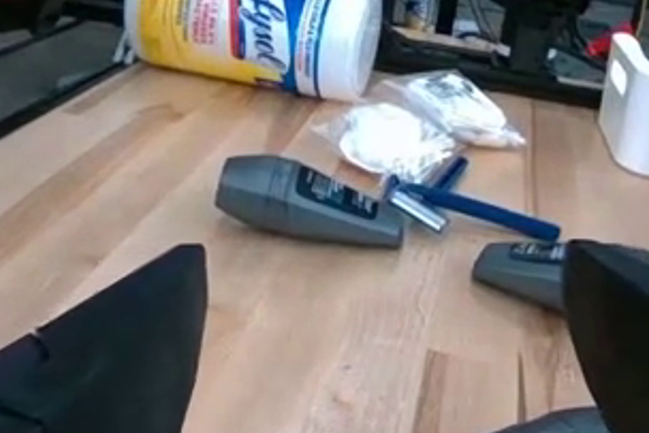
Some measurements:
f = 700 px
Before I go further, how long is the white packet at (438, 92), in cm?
Somewhere around 11.1 centimeters.
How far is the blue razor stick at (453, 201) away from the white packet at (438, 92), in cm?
~13.3 centimeters
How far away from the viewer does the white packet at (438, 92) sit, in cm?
About 55.6 centimeters.
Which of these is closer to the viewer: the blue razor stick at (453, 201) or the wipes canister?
The blue razor stick is nearer.
